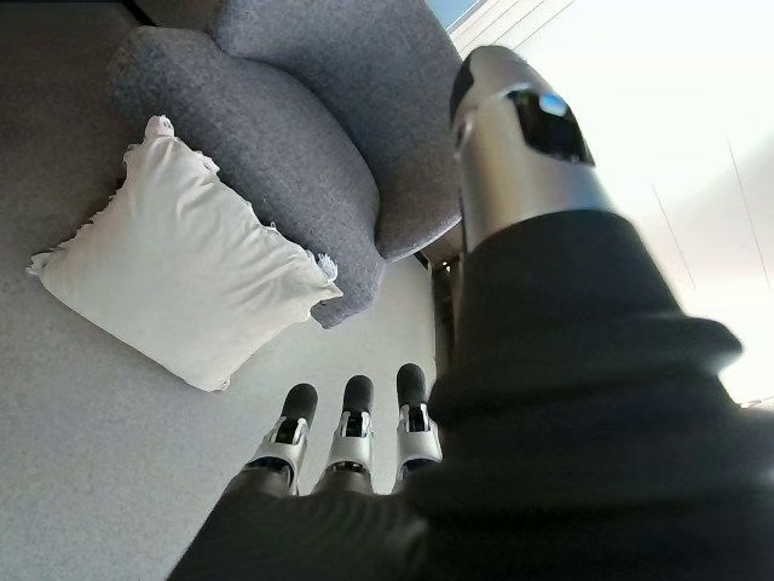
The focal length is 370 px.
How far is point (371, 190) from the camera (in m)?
1.127
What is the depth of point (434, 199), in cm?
96.8
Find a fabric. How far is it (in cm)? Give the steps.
Pixel: (175, 269)
Opposite edges: (123, 339), (248, 204)
Size in the image = sqrt((248 - 123)**2 + (339 - 204)**2) = 184 px
True size ~ 33.9 cm
Distance = focal length * true size / size in the image = 370 * 33.9 / 184 = 68.2 cm
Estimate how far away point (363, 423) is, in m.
0.146
